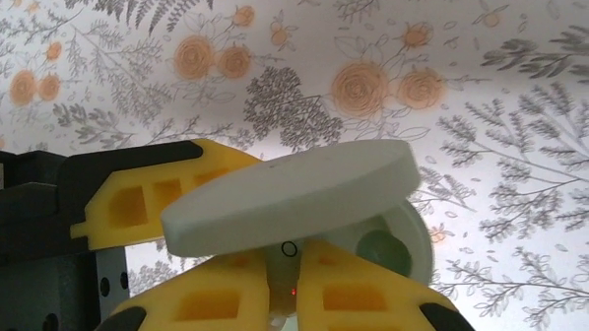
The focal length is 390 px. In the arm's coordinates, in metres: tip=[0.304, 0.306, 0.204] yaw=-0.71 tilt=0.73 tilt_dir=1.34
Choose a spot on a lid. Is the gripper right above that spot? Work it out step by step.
Lid: at (309, 193)
Where the gripper would land: (381, 215)
Offset right in the picture ≈ 0.014 m (as if seen from straight overhead; perspective puts the point's pixel left of the landing spot)
Offset up in the picture ≈ 0.016 m
Picture right, in the arm's axes = (cos(yaw), sin(yaw)) = (cos(-0.71), sin(-0.71)) = (0.758, -0.652)
Picture up, in the arm's axes = (-sin(yaw), cos(yaw)) = (0.652, 0.758)
Move = offset right × picture right + offset up × picture up = 0.014 × (0.758, -0.652) + 0.016 × (0.652, 0.758) = (0.021, 0.003) m
Target = tip + move = (0.304, 0.306) + (0.021, 0.003) = (0.325, 0.309) m
Length of the move = √(0.021² + 0.003²) = 0.021 m
Lined up (within 0.02 m)? 0.021 ≥ 0.02, so no
